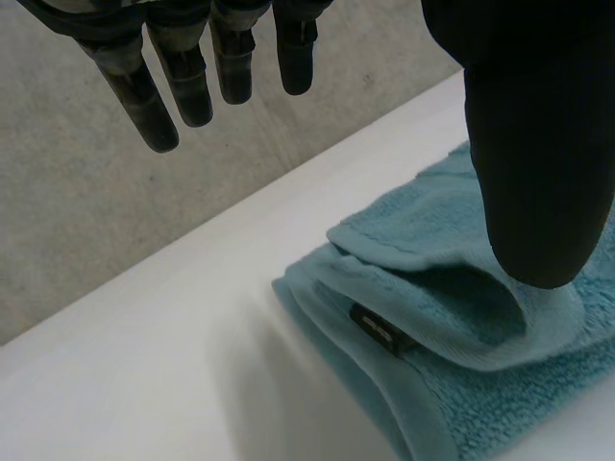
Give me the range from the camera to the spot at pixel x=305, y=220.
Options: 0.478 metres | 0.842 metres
0.478 metres
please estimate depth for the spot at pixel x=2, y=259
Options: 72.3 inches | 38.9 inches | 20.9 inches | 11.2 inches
20.9 inches
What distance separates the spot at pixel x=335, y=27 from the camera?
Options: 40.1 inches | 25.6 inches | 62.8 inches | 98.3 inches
25.6 inches
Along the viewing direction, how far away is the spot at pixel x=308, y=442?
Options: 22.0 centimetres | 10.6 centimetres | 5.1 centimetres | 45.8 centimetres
22.0 centimetres
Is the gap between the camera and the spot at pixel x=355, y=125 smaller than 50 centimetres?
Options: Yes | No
No
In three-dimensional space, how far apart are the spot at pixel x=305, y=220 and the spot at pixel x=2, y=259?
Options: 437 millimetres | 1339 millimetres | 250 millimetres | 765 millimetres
437 millimetres
